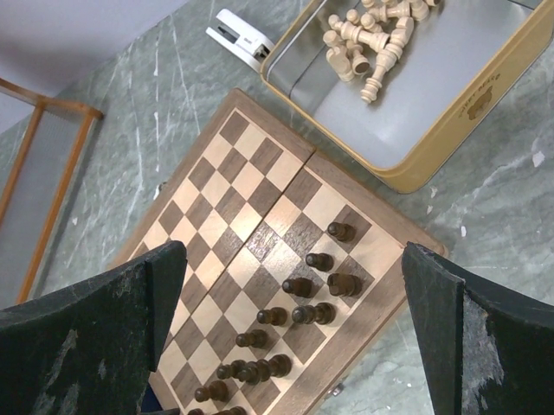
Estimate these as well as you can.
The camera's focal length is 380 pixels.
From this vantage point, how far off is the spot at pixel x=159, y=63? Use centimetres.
Around 56.0 cm.
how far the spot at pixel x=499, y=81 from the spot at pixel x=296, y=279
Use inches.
Around 8.7 in.
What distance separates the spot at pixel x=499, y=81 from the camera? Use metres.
Around 0.265 m.
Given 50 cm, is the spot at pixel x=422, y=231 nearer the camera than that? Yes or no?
Yes.
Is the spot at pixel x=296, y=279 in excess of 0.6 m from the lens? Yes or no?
No.
